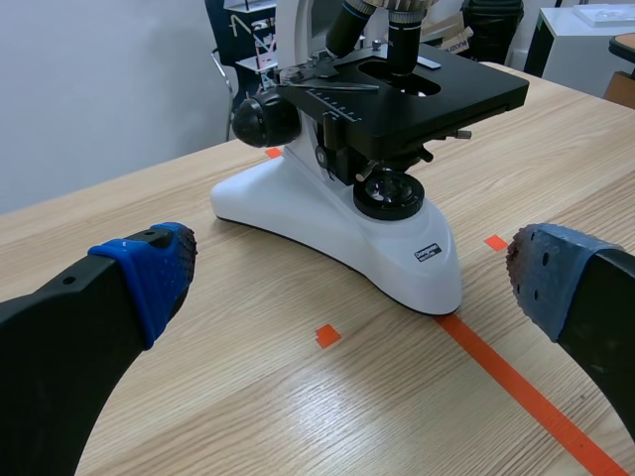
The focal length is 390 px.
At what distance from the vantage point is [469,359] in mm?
321

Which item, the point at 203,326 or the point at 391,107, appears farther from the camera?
the point at 203,326

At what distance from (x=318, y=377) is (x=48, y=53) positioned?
1338 millimetres

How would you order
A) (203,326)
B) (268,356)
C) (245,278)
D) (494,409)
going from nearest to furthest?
1. (494,409)
2. (268,356)
3. (203,326)
4. (245,278)

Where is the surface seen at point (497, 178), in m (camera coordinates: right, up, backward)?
(0.229, 0.087, -0.504)

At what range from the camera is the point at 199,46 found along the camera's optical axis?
4.598 feet

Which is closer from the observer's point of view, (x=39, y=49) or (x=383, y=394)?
(x=383, y=394)

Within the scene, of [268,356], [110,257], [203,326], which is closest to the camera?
[110,257]

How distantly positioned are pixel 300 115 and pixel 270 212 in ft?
0.341

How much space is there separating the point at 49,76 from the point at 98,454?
1.291 m

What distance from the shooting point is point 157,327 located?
0.322ft

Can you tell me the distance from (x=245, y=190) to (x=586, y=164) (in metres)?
0.448

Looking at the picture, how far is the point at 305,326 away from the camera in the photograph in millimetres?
354

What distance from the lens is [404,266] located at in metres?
0.329

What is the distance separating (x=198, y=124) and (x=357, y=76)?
1.367 meters

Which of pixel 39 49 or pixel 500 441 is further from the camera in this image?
pixel 39 49

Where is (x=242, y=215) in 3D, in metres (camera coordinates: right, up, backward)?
(-0.087, 0.033, -0.434)

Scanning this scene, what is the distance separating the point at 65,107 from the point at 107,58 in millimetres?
207

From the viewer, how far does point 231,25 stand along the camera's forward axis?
1.218m

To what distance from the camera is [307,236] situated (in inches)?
15.67

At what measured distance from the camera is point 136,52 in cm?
128.2

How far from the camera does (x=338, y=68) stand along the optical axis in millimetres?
307

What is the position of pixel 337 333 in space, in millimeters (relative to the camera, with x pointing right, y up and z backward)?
(15, -79, -347)
